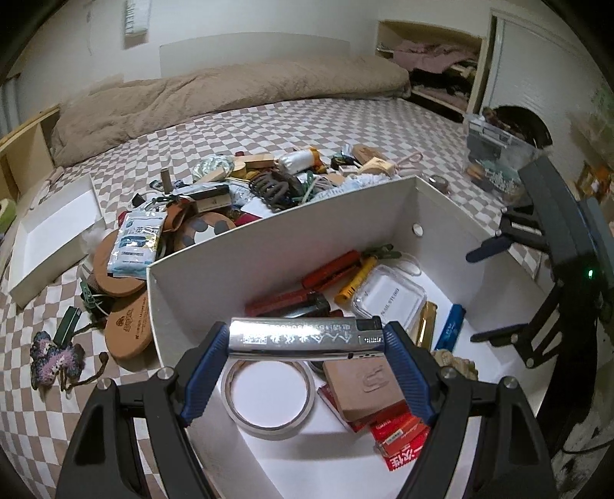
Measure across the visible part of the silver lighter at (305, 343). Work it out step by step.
True span ≈ 2.1 cm
Opposite edges: (305, 318), (306, 360)
Apparent span = √((306 − 305)² + (360 − 318)²) = 42 px
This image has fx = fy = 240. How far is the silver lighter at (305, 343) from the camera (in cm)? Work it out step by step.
Depth = focal length × true span ÷ apparent span = 240 × 2.1 ÷ 42 = 12.0 cm
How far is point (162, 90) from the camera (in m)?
0.67
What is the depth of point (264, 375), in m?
0.22
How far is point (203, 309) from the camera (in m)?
0.22
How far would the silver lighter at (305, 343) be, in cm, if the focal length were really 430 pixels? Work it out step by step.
Depth = focal length × true span ÷ apparent span = 430 × 2.1 ÷ 42 = 21.5 cm
